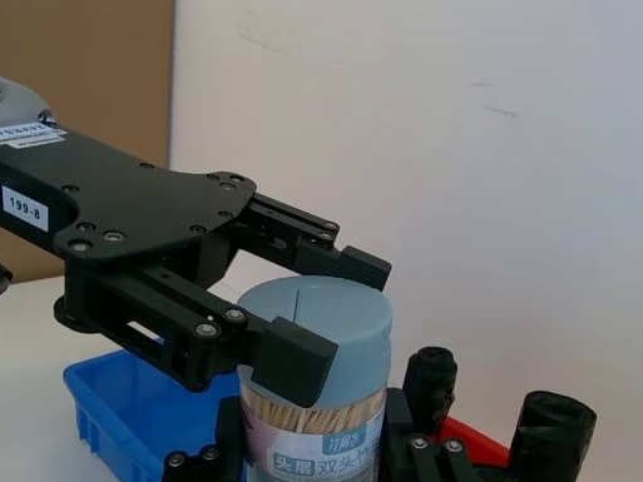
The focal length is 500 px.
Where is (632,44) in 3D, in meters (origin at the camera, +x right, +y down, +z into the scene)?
(0.251, -0.159, 0.413)

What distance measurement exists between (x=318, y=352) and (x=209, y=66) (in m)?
0.751

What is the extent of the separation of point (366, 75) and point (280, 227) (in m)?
0.455

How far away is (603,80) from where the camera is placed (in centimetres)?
43.0

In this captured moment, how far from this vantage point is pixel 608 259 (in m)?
0.445

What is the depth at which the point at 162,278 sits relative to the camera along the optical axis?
0.129m

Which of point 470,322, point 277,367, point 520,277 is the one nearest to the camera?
point 277,367

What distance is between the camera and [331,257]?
17.6 centimetres

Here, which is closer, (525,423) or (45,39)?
(525,423)

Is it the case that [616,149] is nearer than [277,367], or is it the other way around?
[277,367]

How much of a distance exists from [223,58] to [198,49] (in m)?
0.069

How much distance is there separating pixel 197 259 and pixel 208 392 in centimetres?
45.0

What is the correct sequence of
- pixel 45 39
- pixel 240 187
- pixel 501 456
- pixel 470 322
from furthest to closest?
1. pixel 45 39
2. pixel 470 322
3. pixel 501 456
4. pixel 240 187

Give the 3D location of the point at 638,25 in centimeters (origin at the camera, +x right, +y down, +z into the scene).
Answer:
(25.3, -17.2, 40.9)

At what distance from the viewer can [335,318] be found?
135 millimetres

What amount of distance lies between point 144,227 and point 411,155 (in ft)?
1.507

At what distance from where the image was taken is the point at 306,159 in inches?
26.45

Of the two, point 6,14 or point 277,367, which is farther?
point 6,14

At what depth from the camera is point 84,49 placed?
0.738m

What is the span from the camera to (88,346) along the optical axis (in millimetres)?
610

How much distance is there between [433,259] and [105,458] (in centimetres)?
39.0

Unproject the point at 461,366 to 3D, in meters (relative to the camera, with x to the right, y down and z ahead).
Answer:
(0.159, 0.142, 0.560)

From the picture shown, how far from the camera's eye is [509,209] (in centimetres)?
49.8
